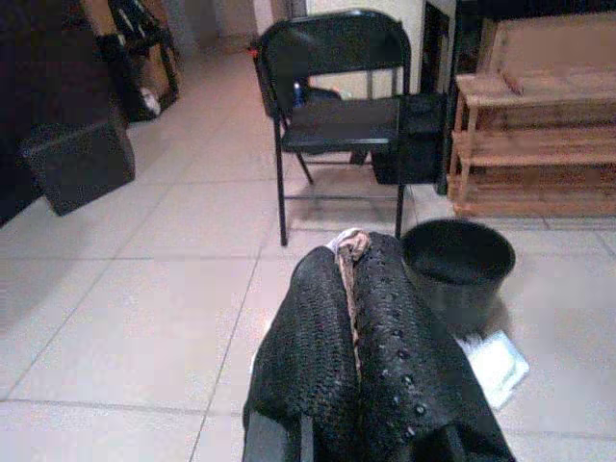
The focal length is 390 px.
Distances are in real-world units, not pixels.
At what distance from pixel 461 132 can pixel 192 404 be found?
109.5 centimetres

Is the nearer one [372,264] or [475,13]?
[372,264]

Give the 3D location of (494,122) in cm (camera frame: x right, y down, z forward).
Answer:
(58.2, -33.7, 124.6)

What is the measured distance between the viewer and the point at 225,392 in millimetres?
895

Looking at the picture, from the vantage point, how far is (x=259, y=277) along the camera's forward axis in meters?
1.19

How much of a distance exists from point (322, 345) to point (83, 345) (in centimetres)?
120.3

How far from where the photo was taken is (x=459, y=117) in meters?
1.22

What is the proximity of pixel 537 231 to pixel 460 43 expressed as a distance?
615mm

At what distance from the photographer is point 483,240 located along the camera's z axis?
2.957ft

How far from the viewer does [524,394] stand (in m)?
0.82

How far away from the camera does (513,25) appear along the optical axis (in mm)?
1113

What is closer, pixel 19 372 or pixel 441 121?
pixel 19 372

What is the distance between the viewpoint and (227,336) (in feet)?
3.35

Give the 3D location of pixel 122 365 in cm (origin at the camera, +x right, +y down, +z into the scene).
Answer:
(-47.3, 34.3, 98.4)

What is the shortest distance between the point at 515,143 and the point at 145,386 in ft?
3.97

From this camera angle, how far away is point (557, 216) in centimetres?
125.7

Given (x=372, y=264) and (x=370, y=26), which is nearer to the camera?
(x=372, y=264)

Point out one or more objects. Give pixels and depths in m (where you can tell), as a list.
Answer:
- small tan scrap (349, 243): 0.093 m
- dark box (79, 161)
- bin (458, 262): 0.972 m
